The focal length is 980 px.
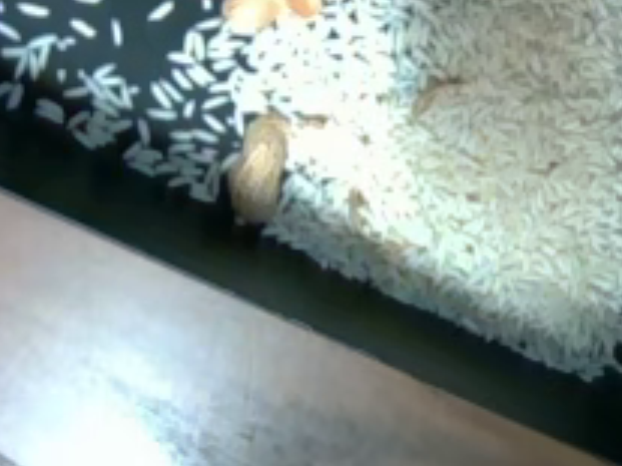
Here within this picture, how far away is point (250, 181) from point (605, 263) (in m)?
0.095

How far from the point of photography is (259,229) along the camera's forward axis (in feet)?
0.849

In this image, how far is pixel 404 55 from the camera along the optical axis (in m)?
0.251

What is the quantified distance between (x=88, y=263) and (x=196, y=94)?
0.168 feet

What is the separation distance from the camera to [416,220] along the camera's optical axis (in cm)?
25.6

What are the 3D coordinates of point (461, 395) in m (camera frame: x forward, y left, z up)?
(0.226, -0.035, -0.038)

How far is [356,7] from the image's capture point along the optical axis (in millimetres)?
250

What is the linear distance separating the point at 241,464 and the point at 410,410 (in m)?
0.047

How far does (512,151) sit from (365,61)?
4.4 centimetres

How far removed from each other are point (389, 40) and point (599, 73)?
5.5 centimetres

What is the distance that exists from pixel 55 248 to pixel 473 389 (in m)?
0.111

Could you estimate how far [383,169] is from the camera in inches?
10.04

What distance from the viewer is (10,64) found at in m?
0.257

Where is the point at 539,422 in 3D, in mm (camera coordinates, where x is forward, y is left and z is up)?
(234, -56, -47)

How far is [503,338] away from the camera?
26.0 cm

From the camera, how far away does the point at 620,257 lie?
25.6cm

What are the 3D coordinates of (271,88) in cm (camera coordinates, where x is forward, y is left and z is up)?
(25.4, 0.8, 3.6)

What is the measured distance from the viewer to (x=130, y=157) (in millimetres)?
259
